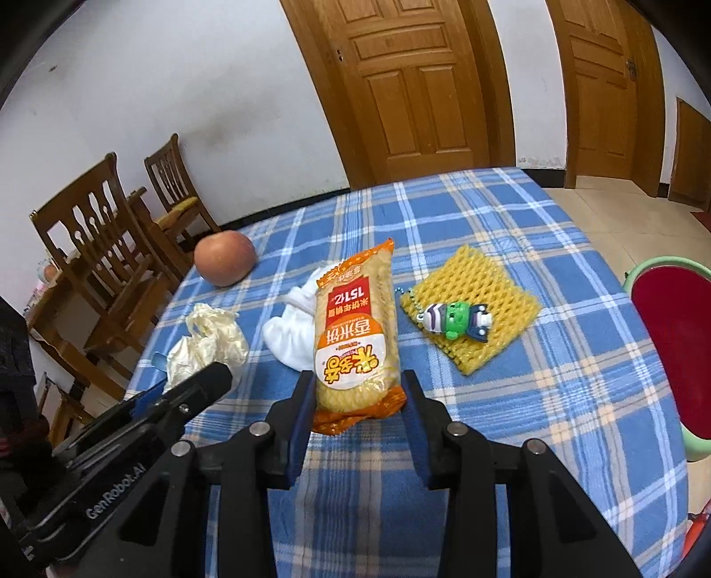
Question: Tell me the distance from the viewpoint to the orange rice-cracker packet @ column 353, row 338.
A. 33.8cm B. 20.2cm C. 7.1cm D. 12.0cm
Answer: D.

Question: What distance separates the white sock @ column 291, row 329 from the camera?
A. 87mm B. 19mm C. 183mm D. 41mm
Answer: C.

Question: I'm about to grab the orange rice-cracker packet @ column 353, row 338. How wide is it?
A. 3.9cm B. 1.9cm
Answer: A.

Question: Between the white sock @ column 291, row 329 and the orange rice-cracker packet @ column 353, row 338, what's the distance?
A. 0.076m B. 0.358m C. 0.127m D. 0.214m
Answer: A.

